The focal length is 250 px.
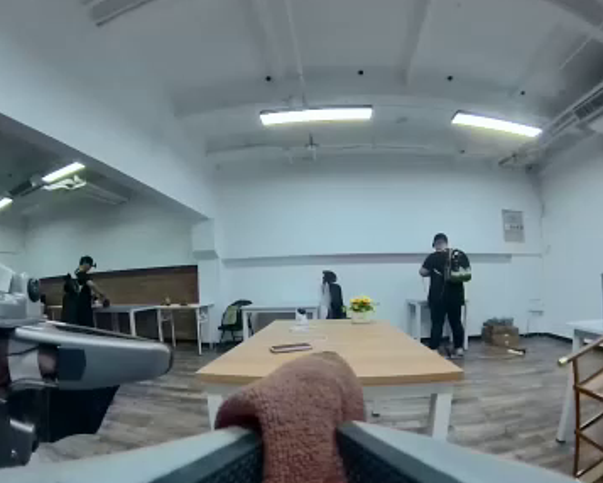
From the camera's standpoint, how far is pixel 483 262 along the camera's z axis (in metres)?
3.573

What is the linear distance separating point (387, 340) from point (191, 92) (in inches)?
136.83

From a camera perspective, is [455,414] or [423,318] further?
[423,318]

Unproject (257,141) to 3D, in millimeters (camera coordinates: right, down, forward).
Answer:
(-651, -1509, 3784)

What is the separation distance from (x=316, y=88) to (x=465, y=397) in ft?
11.536

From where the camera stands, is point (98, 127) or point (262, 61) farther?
point (262, 61)

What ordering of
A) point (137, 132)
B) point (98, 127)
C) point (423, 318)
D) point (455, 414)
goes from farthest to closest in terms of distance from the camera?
point (423, 318), point (137, 132), point (98, 127), point (455, 414)

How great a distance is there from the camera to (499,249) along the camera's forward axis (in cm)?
353.6

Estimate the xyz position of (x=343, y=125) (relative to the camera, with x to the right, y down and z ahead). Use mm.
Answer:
(585, -1672, 3588)

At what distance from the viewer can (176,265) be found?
414.1cm

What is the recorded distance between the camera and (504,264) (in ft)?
11.525

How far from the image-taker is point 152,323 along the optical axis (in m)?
4.066

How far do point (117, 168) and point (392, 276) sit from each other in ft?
12.228

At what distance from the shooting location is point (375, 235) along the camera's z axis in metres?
3.812

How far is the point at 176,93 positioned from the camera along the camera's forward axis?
9.604 ft

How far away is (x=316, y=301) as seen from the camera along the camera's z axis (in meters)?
3.848

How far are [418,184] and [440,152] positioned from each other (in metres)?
0.636

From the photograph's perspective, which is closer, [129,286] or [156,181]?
[156,181]

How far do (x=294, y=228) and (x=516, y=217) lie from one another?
371.9 centimetres

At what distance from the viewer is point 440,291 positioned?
2.861 meters

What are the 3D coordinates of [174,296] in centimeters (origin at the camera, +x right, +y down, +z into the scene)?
(-221.0, 88.7, 410.4)

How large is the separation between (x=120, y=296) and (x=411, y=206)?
539.6 centimetres

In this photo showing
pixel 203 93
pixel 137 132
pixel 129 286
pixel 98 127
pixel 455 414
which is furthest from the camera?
pixel 129 286
